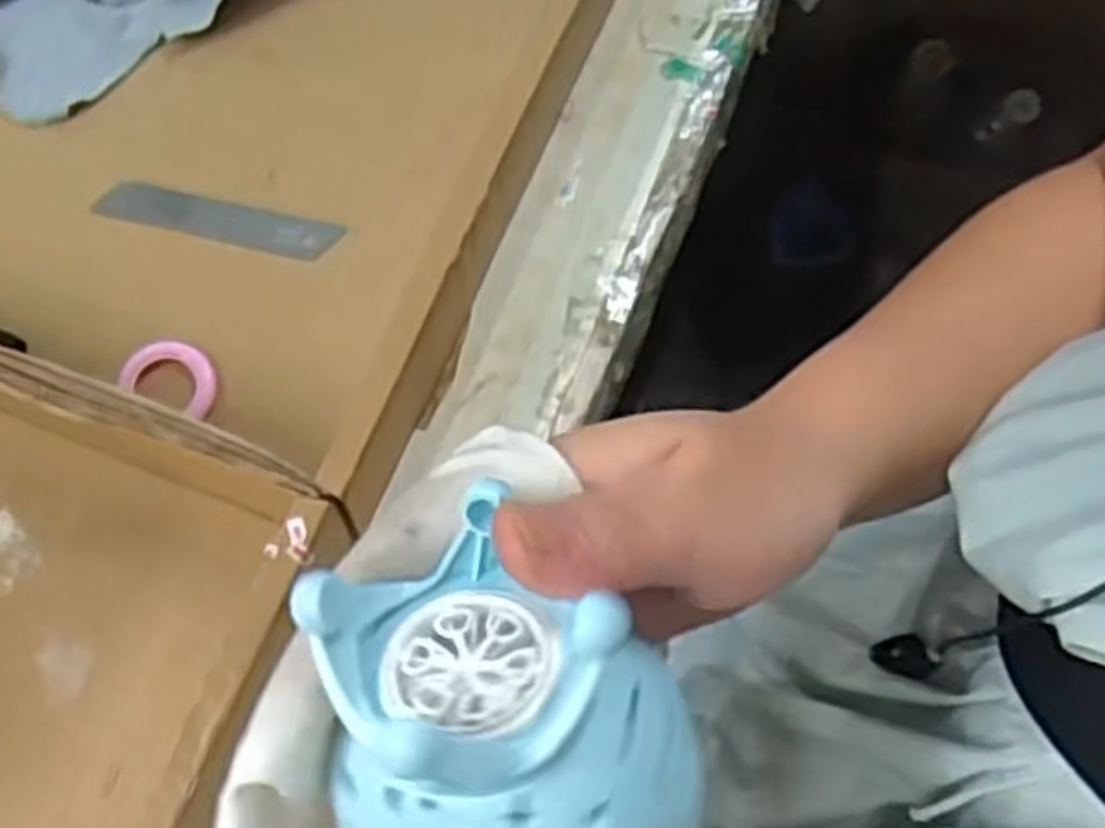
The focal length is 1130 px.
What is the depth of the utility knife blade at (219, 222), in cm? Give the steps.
Edge pixels: (100, 196), (334, 246)
True size ≈ 9.5 cm
Apparent size = √((334 - 100)² + (246 - 196)²) = 239 px
Distance from the camera = focal length × true size / apparent size = 1130 × 9.5 / 239 = 44.9 cm
